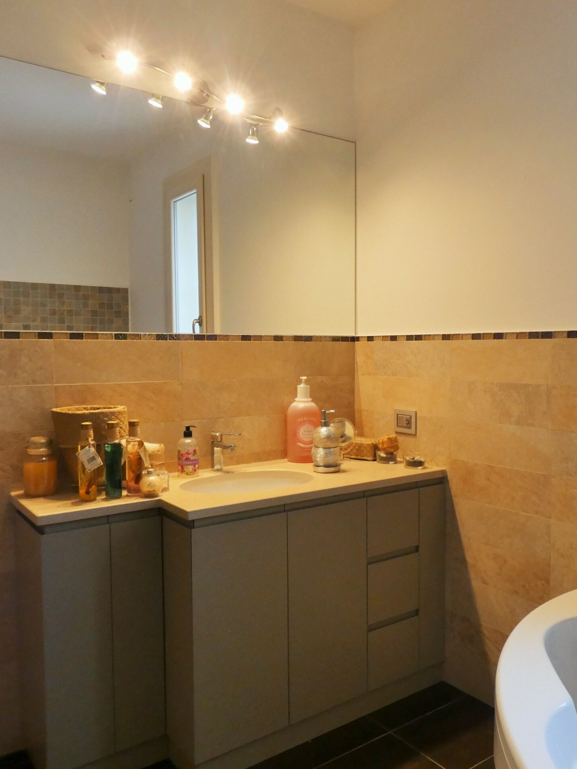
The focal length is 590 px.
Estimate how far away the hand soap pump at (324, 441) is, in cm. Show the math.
Opposite edges: (326, 410), (326, 472)
Physical span ≈ 24.4 cm
Apparent span = 472 - 410 = 62 px
Distance = focal length × physical span / apparent span = 590 × 24.4 / 62 = 232.2 cm
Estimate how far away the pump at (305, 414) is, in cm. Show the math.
Opposite edges: (303, 376), (303, 463)
Physical span ≈ 36.3 cm
Apparent span = 463 - 376 = 87 px
Distance = focal length × physical span / apparent span = 590 × 36.3 / 87 = 246.2 cm
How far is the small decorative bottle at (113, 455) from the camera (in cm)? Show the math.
Opposite edges: (113, 420), (113, 499)
Physical span ≈ 25.4 cm
Apparent span = 499 - 420 = 79 px
Distance = focal length × physical span / apparent span = 590 × 25.4 / 79 = 189.7 cm
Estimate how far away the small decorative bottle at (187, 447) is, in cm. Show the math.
Opposite edges: (186, 425), (188, 475)
Physical span ≈ 19.1 cm
Apparent span = √((188 - 186)² + (475 - 425)²) = 50 px
Distance = focal length × physical span / apparent span = 590 × 19.1 / 50 = 225.4 cm
